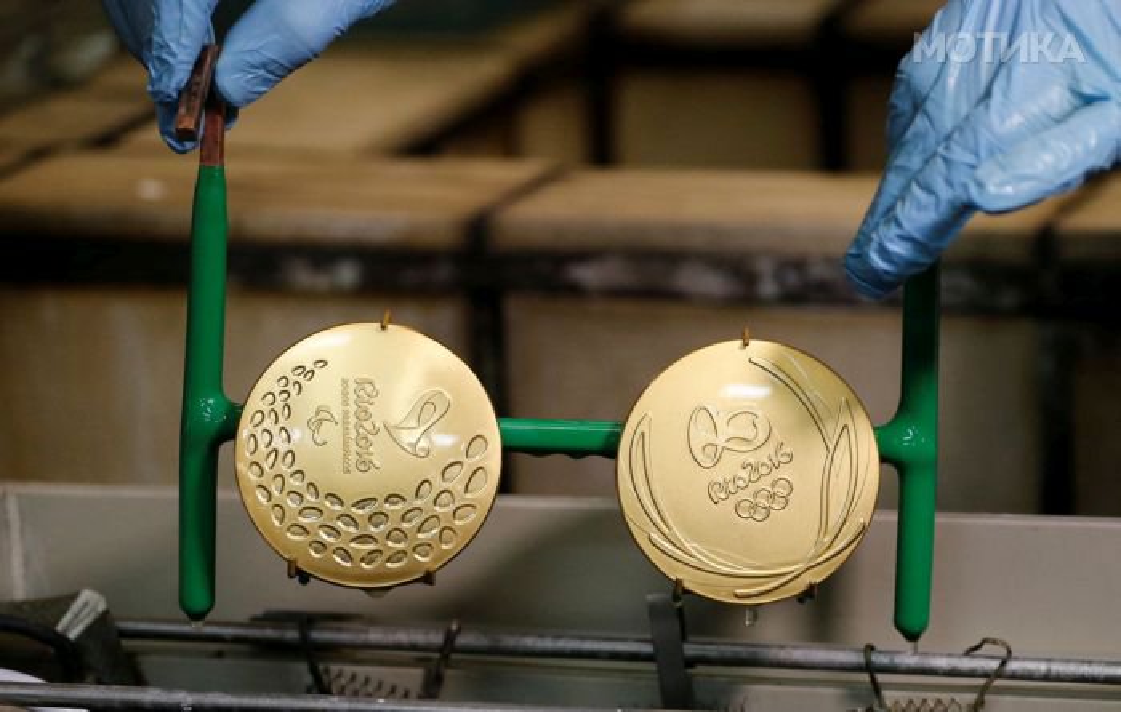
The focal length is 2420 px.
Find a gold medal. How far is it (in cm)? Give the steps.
Location: (367, 455)
Endpoints: (338, 583), (396, 327)
Size in the image = sqrt((396 - 338)^2 + (583 - 327)^2) = 262 px
Real size ≈ 8.4 cm
Depth = focal length * real size / size in the image = 2420 * 8.4 / 262 = 77.6 cm
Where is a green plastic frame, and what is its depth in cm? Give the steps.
Location: (532, 434)
Endpoints: (186, 396), (936, 460)
Size in the image = sqrt((936 - 186)^2 + (460 - 396)^2) = 753 px
Real size ≈ 24.6 cm
Depth = focal length * real size / size in the image = 2420 * 24.6 / 753 = 79.1 cm
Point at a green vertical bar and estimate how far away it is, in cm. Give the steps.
Location: (202, 394)
Endpoints: (192, 618), (212, 167)
Size in the image = sqrt((212 - 192)^2 + (618 - 167)^2) = 451 px
Real size ≈ 14.9 cm
Depth = focal length * real size / size in the image = 2420 * 14.9 / 451 = 80.0 cm
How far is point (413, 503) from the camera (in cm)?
76.9
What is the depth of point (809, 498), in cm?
76.2
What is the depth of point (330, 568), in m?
0.773
